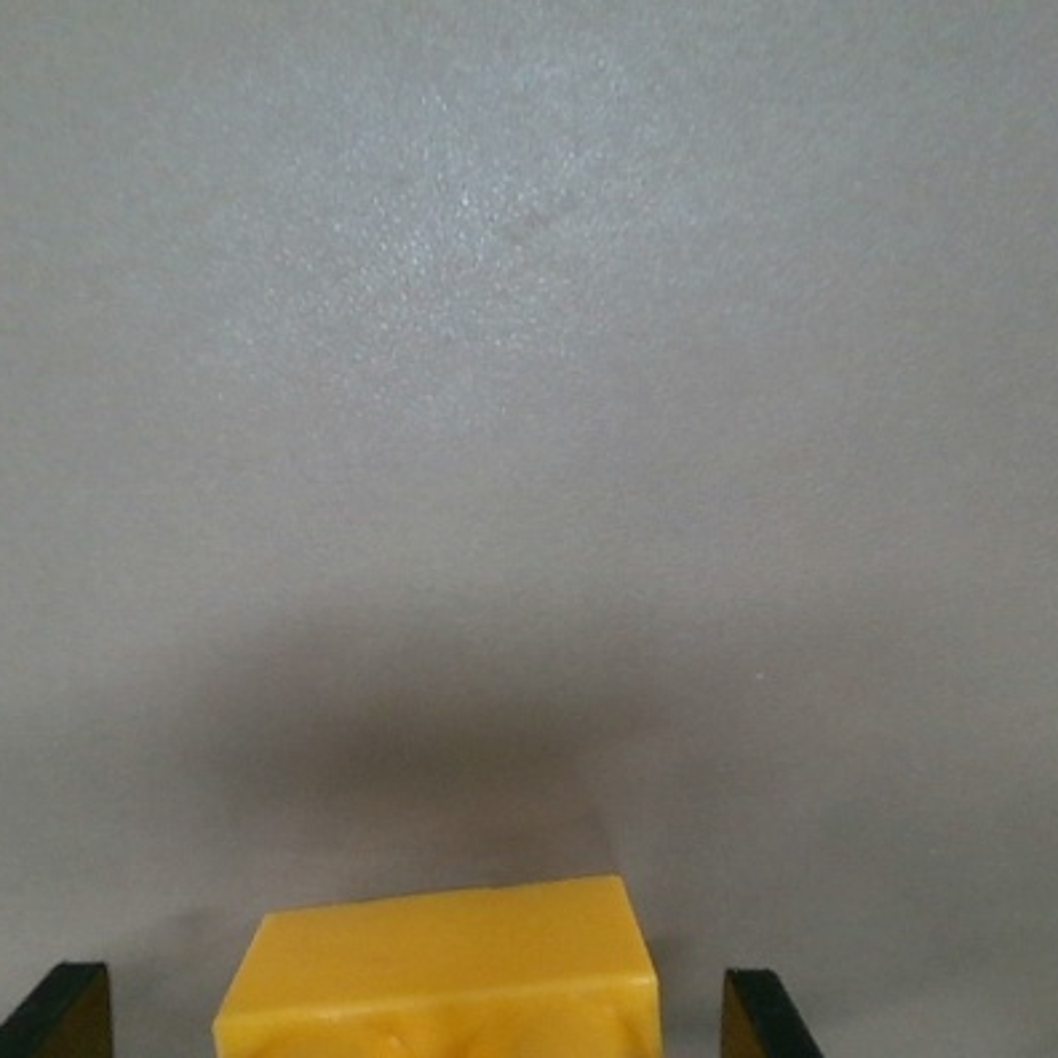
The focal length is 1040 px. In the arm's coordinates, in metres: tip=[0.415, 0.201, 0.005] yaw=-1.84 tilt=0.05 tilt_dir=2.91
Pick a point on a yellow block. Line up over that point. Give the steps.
Yellow block: at (458, 1040)
Going straight down, the gripper lands at: (421, 990)
Offset right in the picture ~ 0.006 m
Offset up in the picture ~ 0.008 m, after correcting for the viewing angle (in raw pixels, the point is below the landing spot)
Picture right, in the arm's axes = (cos(yaw), sin(yaw)) = (cos(-1.84), sin(-1.84)) = (-0.266, -0.964)
Picture up, in the arm's axes = (-sin(yaw), cos(yaw)) = (0.964, -0.266)
Move = offset right * picture right + offset up * picture up = 0.006 * (-0.266, -0.964) + 0.008 * (0.964, -0.266) = (0.006, -0.008) m
Target = tip + move = (0.415, 0.201) + (0.006, -0.008) = (0.421, 0.193) m
Distance to move = sqrt(0.006**2 + (-0.008)**2) = 0.010 m
Lined up before the move (within 0.02 m)? 0.010 < 0.02, so yes
